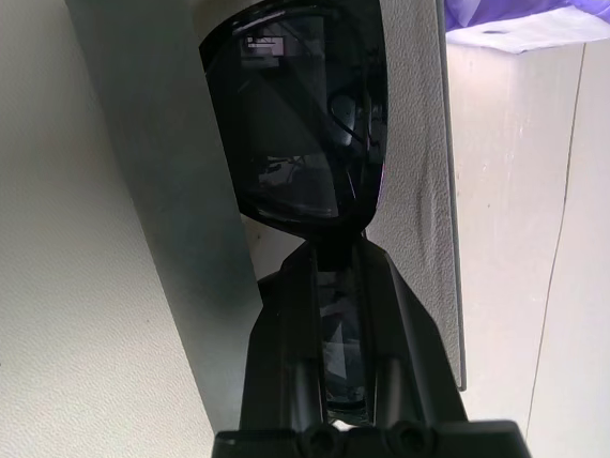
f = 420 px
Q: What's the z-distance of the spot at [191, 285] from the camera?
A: 12.5 cm
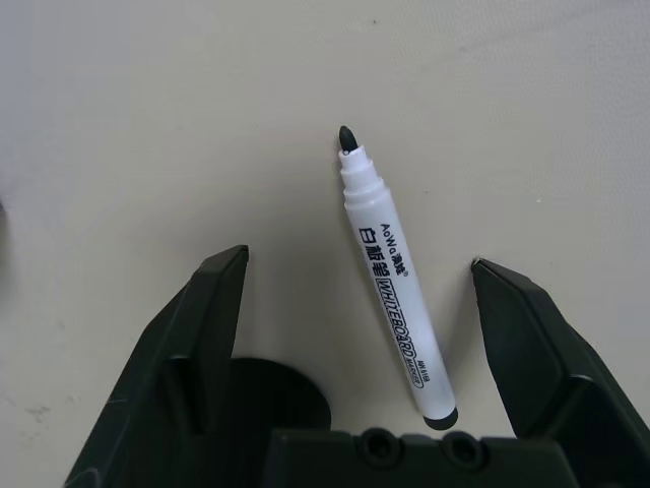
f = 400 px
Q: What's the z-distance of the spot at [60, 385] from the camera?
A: 21.6 cm
